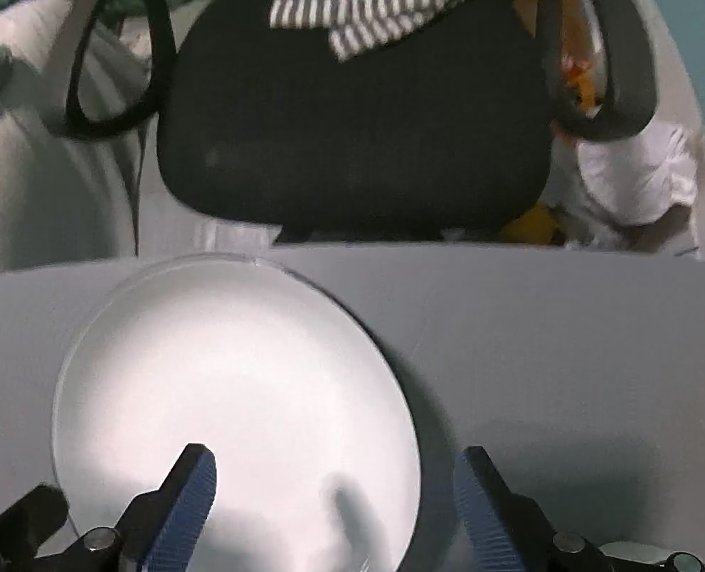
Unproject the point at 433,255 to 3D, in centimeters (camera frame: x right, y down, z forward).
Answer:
(3.8, -1.5, 20.3)

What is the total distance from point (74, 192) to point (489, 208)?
76.8cm

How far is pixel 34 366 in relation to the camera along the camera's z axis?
215 mm

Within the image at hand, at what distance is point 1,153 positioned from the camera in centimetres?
55.6

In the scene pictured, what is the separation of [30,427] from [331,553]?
20.1 centimetres

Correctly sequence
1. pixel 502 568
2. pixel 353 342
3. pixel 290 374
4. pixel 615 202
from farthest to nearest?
pixel 615 202
pixel 290 374
pixel 353 342
pixel 502 568

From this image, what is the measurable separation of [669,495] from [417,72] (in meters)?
0.456

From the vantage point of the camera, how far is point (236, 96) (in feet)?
1.510

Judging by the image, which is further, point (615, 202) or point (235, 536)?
point (615, 202)

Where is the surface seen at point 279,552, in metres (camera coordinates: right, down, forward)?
(-0.034, 0.123, 0.175)

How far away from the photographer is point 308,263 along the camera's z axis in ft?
0.679

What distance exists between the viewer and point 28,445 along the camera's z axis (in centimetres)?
20.8

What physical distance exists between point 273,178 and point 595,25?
0.556 m

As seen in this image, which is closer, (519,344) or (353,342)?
(353,342)

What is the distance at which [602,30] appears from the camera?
0.920 feet

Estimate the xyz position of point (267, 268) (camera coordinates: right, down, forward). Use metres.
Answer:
(-0.031, -0.007, 0.160)

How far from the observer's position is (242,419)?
19.0cm

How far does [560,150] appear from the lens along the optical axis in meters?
0.613

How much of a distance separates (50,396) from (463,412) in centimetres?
23.3

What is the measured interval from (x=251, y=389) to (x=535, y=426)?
0.135 m

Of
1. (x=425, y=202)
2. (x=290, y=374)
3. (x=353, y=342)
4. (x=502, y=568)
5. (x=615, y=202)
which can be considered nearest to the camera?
(x=502, y=568)

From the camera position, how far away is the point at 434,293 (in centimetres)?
20.1

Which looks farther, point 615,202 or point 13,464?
point 615,202
